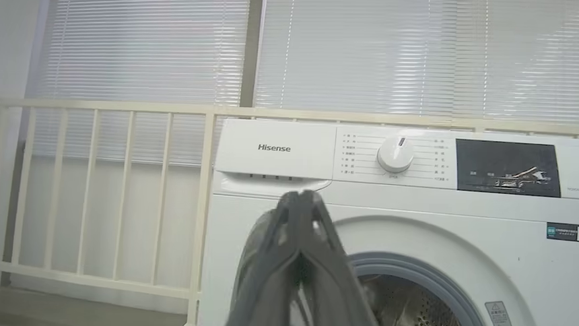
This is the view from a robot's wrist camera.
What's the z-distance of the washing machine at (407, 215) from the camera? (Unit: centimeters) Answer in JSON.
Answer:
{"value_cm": 50.1}
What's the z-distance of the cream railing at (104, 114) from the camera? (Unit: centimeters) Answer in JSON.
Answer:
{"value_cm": 147.5}
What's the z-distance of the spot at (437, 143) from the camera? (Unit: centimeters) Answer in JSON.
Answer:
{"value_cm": 51.0}
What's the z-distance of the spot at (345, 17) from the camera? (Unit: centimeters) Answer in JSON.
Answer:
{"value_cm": 135.8}
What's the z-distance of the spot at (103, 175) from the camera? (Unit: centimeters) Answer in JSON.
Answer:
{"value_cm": 147.4}
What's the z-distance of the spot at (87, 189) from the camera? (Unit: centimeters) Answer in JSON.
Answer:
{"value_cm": 143.6}
